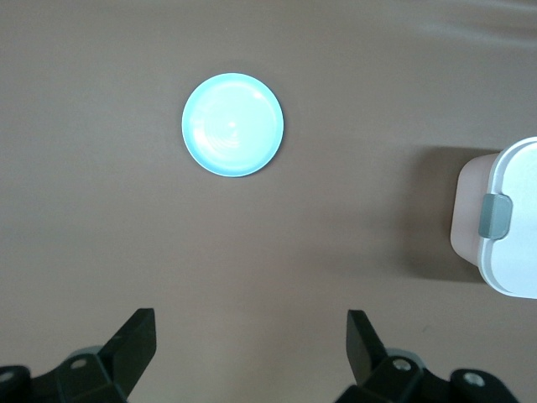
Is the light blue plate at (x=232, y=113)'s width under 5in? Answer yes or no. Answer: no
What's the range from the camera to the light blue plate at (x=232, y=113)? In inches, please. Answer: Somewhere near 23.7in.
